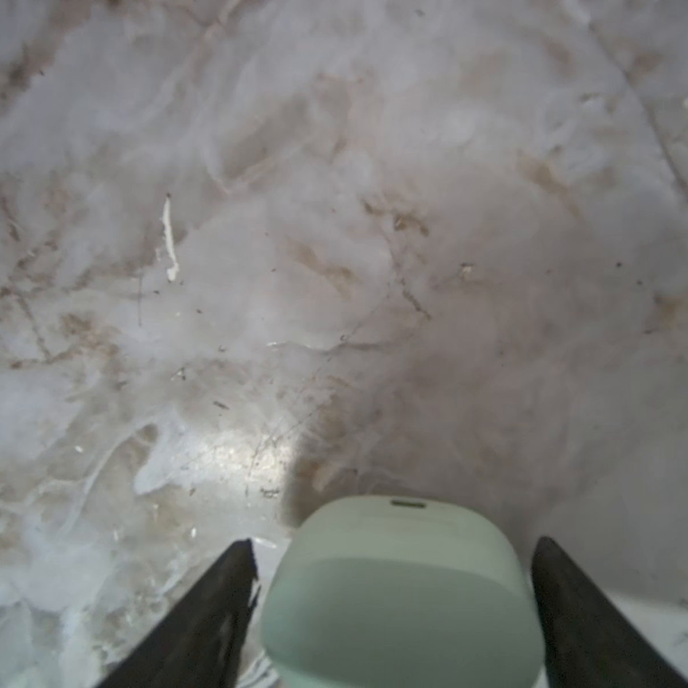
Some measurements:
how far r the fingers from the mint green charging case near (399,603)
0.6 in
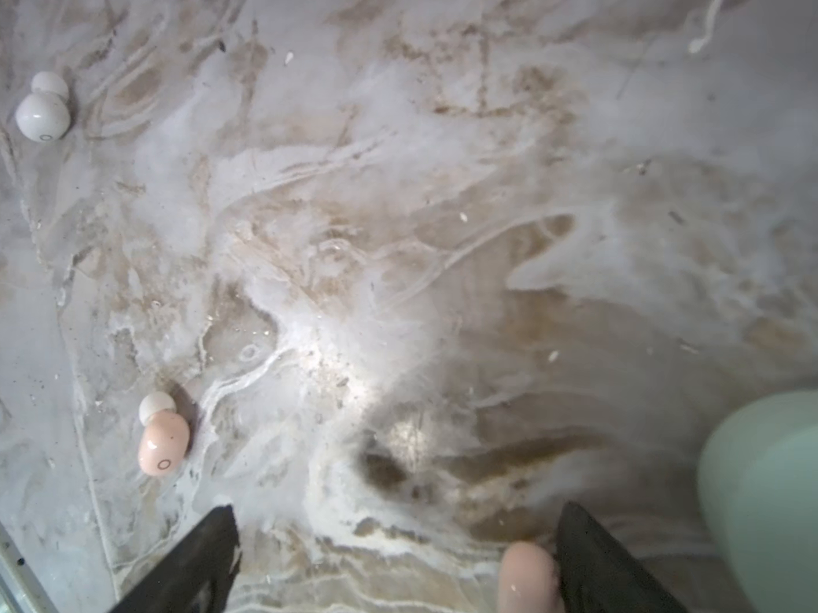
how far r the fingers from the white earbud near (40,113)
8.1 in
